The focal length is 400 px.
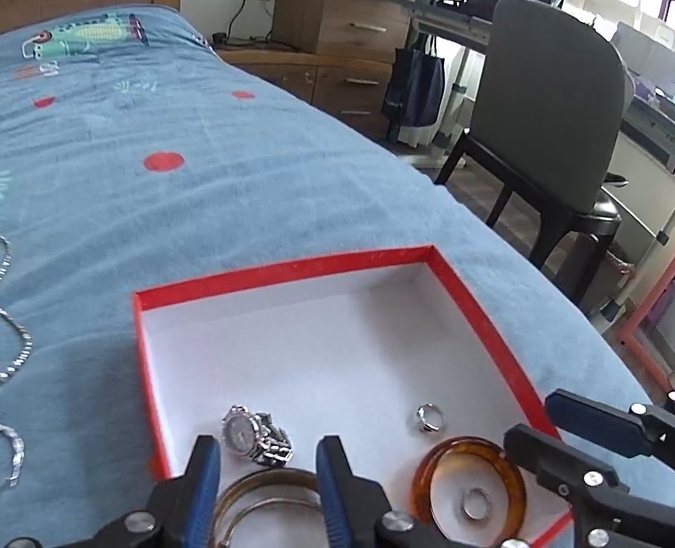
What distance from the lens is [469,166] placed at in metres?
1.956

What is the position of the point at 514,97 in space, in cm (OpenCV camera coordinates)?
(44.7, -44.7, 85.4)

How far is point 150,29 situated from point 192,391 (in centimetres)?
121.6

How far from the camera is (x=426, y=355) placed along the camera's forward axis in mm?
258

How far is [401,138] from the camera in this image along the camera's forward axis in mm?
1901

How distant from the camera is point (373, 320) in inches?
10.58

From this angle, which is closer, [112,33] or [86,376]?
[86,376]

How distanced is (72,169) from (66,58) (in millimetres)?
785

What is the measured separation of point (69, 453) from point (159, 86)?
66.3 centimetres

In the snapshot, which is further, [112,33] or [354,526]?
[112,33]

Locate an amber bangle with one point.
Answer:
[470,490]

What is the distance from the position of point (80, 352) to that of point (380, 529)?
203mm

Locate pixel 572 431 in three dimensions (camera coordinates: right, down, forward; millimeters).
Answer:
(114, 66, 154)

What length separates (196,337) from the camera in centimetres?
22.4

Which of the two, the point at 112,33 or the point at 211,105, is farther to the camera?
the point at 112,33

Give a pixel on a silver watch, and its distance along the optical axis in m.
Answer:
(255, 435), 0.182 m

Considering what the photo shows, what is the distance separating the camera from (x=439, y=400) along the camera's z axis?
23.5 centimetres

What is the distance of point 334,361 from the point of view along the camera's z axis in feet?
0.779

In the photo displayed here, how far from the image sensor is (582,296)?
1199mm

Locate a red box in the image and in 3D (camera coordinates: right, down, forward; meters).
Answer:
(483, 321), at (0.095, 0.027, 0.247)
